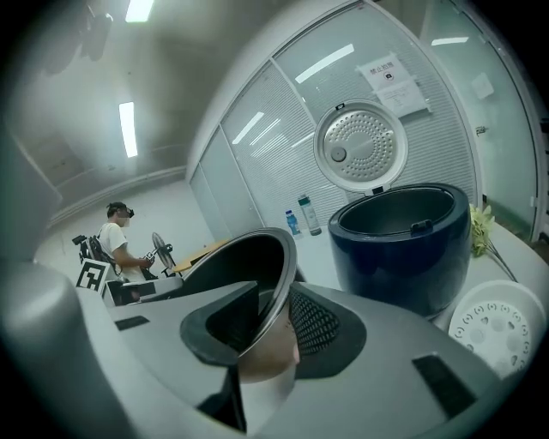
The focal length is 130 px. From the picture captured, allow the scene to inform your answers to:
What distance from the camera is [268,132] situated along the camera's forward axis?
3.910 feet

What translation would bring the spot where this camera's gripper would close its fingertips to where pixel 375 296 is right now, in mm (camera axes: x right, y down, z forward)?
(161, 63, 42)

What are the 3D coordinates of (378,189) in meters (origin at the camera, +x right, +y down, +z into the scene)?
(0.290, -0.080, 0.295)

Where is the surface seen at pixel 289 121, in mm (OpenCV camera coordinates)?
(150, -891, 1014)

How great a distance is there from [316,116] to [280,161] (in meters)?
0.532

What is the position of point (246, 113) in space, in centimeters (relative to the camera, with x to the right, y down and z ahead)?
(-30.5, -122.4, 124.6)

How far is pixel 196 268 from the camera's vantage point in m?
0.216

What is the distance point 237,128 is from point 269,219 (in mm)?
1261

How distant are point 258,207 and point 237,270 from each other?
5.038 feet

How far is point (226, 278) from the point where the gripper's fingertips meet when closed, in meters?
0.145

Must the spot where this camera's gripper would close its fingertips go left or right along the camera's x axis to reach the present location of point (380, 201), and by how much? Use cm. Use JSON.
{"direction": "right", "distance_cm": 29.1}

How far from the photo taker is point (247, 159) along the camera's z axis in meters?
1.510

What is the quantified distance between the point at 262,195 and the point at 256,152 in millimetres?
516

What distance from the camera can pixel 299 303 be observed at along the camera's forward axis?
0.090 metres

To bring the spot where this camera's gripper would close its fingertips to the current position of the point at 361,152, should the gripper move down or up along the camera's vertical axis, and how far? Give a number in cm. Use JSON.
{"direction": "up", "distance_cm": 24.3}

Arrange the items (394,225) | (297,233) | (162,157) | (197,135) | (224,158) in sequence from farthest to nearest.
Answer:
(162,157)
(197,135)
(224,158)
(297,233)
(394,225)

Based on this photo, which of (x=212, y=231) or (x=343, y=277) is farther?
(x=212, y=231)

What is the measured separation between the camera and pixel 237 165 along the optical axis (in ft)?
5.468

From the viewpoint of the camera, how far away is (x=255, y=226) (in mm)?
1928

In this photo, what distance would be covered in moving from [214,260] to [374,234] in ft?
0.850

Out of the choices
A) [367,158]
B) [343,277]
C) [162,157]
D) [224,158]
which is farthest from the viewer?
[162,157]

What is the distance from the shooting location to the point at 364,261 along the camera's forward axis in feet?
0.499

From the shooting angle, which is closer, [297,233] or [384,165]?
[384,165]

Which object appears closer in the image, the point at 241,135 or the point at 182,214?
the point at 241,135

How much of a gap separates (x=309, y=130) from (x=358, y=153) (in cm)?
85.6

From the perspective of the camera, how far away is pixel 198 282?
8.39 inches

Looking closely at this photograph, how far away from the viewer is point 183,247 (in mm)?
2845
